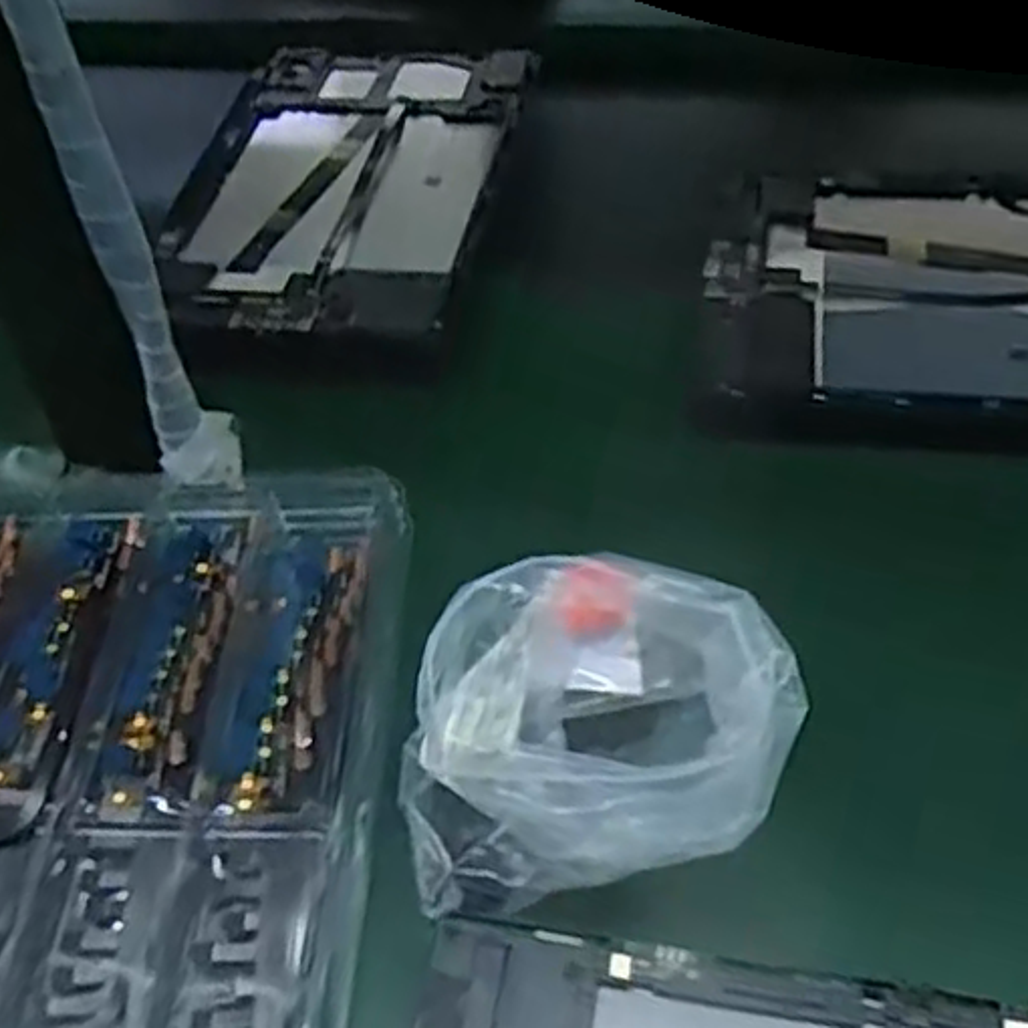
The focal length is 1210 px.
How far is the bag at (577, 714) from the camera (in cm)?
35.1
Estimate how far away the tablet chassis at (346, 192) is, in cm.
58.9
